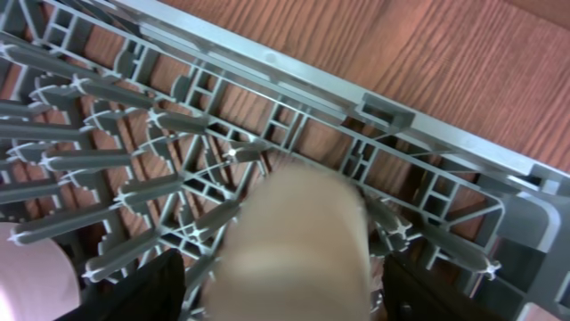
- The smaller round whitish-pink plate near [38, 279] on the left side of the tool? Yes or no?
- yes
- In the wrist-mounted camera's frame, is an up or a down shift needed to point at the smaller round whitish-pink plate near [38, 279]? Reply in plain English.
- In the camera picture, the jaws need to travel toward the smaller round whitish-pink plate near [38, 279] by going down.
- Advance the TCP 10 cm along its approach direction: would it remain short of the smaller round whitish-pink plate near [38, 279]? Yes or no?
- no
